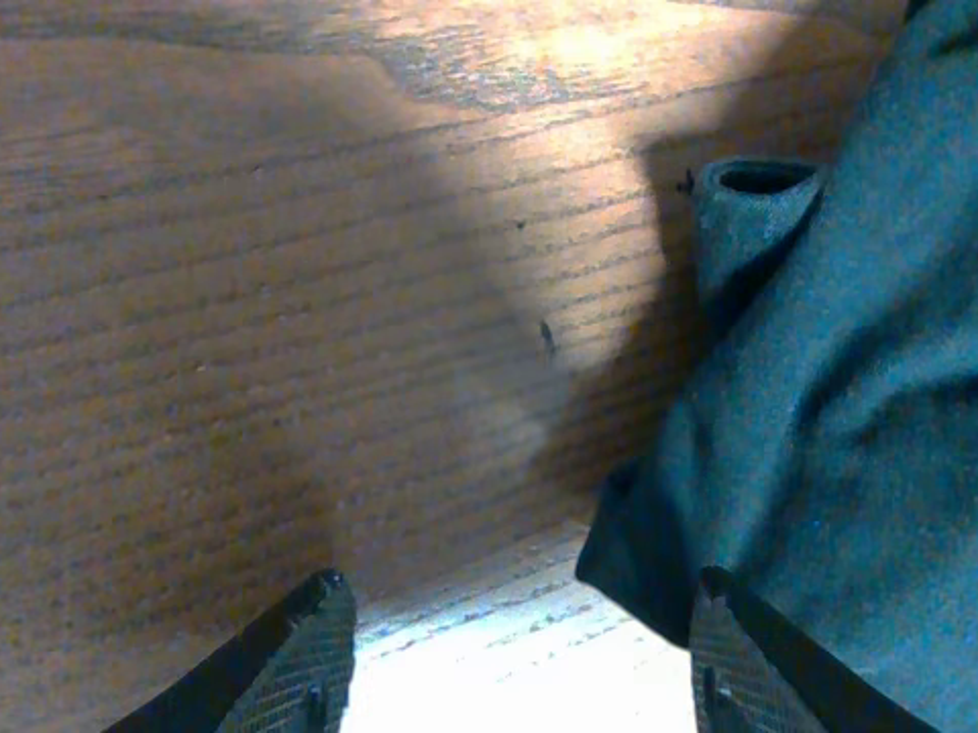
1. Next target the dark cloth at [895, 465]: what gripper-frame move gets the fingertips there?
right: 61 millimeters / up: 14 millimeters / forward: 15 millimeters
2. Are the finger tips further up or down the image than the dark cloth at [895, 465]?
down
